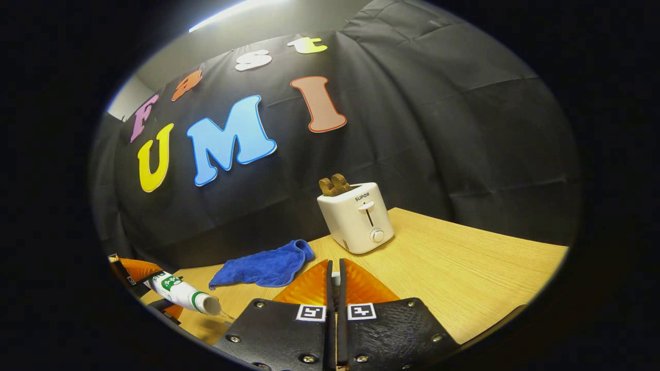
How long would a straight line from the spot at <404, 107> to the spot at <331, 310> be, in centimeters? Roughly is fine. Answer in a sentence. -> The distance is about 70 centimetres.
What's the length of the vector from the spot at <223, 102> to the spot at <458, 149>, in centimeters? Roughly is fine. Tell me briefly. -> Straight line: 93 centimetres.
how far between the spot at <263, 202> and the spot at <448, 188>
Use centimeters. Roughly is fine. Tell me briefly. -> 67 centimetres
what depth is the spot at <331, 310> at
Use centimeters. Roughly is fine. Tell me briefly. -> Around 6 centimetres.
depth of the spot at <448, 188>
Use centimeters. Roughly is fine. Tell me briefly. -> Looks like 49 centimetres.
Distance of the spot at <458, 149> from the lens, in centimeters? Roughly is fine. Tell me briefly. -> Approximately 40 centimetres.
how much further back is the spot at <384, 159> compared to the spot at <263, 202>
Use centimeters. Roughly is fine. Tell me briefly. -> Around 10 centimetres deeper.
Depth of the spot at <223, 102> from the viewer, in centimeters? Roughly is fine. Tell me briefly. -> Maybe 49 centimetres.
